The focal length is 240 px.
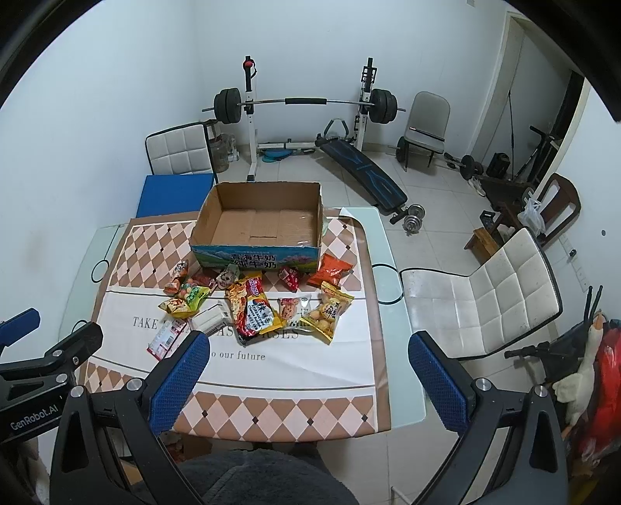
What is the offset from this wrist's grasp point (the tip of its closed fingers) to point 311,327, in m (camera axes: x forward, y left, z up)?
(0.415, -0.007, -0.112)

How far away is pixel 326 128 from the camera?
81.34 inches

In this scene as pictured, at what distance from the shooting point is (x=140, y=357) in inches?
19.05

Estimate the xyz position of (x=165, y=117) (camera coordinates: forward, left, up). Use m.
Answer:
(1.164, 0.938, 0.968)

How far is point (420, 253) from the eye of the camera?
1.596 metres

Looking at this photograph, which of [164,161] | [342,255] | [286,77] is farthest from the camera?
[286,77]

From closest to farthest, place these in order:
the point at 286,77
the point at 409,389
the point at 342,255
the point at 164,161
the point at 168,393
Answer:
the point at 168,393, the point at 409,389, the point at 342,255, the point at 164,161, the point at 286,77

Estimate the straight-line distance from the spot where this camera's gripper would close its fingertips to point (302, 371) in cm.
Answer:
42.1

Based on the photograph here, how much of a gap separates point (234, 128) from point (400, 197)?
169.9cm

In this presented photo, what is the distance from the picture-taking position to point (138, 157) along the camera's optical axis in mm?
988

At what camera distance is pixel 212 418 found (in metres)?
0.423

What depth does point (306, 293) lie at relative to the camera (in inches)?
23.76

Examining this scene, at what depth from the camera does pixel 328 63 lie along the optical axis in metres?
1.519

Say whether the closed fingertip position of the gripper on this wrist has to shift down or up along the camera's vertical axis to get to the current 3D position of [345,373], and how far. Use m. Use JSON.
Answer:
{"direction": "down", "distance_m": 0.211}

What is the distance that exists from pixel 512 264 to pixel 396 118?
2.011m

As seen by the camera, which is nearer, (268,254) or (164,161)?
(268,254)

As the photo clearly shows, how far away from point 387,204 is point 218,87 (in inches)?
71.04

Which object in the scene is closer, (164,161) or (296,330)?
(296,330)

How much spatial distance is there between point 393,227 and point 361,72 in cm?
142.9

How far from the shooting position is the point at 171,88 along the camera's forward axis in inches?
44.33

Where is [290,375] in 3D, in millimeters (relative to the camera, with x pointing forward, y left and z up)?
(492, 39, -249)

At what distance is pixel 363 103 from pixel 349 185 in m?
0.750

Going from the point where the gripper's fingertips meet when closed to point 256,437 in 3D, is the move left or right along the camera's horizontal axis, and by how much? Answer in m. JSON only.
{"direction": "left", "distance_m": 0.111}

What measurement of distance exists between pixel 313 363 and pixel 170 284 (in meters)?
0.420

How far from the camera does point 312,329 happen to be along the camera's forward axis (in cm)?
54.5

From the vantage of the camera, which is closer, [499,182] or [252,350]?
[252,350]

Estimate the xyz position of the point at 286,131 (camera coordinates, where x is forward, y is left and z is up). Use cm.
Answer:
(210.0, 20.9, 129.8)
